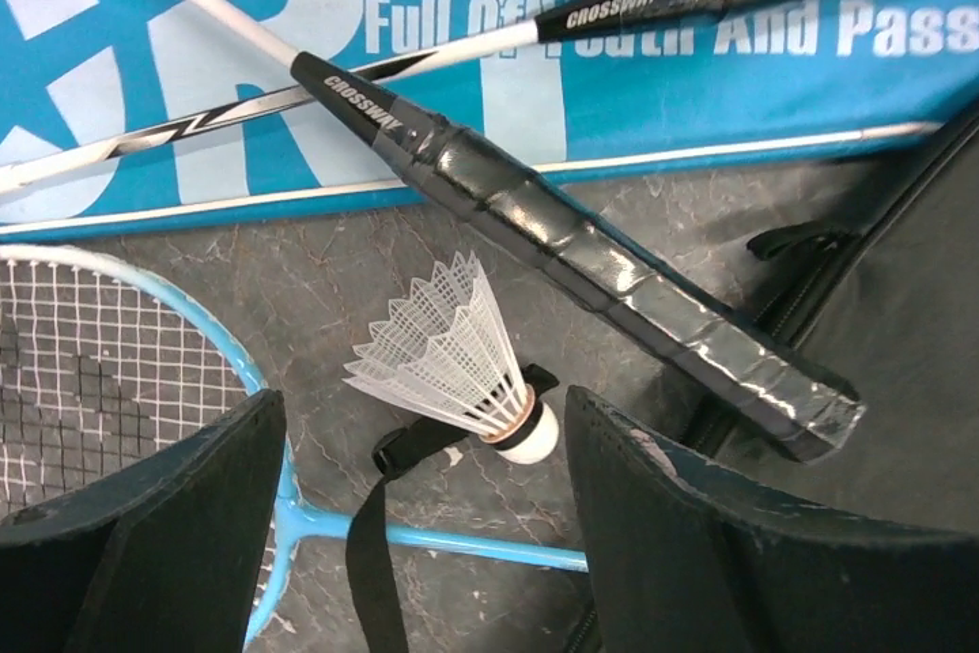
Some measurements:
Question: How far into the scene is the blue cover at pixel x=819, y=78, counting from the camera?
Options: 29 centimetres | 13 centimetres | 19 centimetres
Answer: 19 centimetres

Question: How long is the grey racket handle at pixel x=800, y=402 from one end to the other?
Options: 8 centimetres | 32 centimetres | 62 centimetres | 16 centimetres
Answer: 16 centimetres

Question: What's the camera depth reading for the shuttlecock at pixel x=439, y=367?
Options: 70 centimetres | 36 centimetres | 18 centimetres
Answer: 18 centimetres

